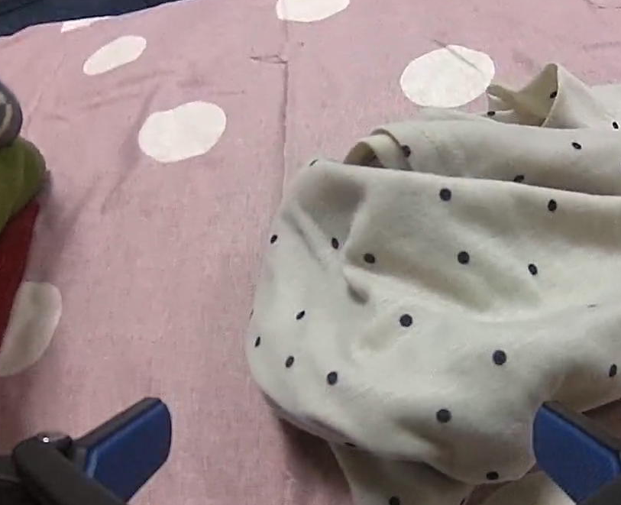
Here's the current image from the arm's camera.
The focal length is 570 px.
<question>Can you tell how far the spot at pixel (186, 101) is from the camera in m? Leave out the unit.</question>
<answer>0.456</answer>
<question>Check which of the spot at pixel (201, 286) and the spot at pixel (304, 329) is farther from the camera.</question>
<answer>spot at pixel (201, 286)</answer>
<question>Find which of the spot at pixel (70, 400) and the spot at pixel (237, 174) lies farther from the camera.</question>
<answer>spot at pixel (237, 174)</answer>
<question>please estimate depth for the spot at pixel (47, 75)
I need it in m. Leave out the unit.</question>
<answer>0.554</answer>
